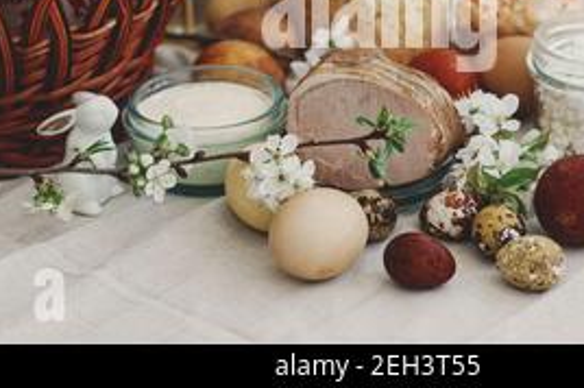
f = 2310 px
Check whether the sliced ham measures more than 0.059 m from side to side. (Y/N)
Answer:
Y
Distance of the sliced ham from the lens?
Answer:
1.32 m
